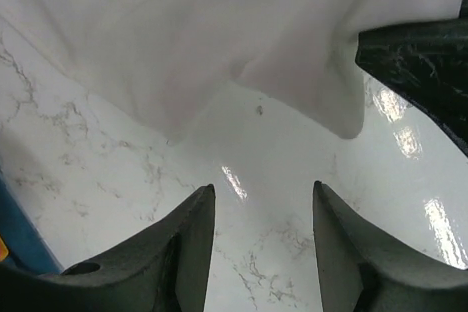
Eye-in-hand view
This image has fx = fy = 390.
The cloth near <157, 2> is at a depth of 20.1 centimeters.
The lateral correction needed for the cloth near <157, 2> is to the left.
